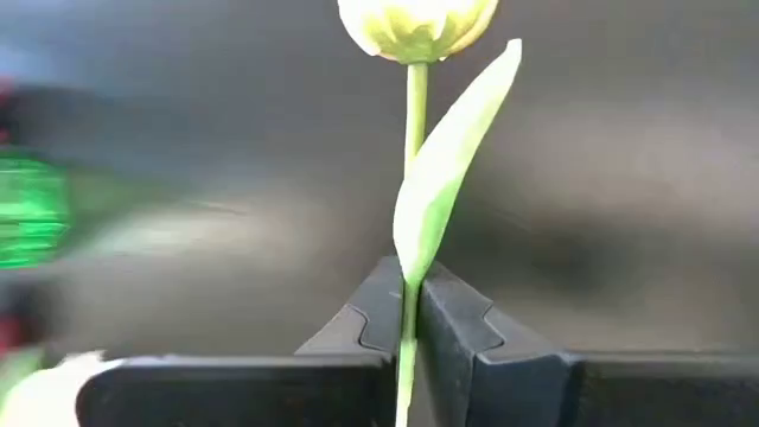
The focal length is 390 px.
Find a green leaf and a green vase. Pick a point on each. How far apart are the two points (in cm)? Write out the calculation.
Green leaf: at (431, 185), depth ≈ 9.1 cm
Green vase: at (32, 183), depth ≈ 20.2 cm
Difference across the image ≈ 19.5 cm
Depth difference = 20.2 - 9.1 = 11.1 cm
Straight-line distance = √(difference across the image² + depth difference²) = √(19.5² + 11.1²) = 22.4 cm
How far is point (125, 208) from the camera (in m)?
0.21
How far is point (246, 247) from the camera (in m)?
0.19
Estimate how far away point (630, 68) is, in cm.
14.0
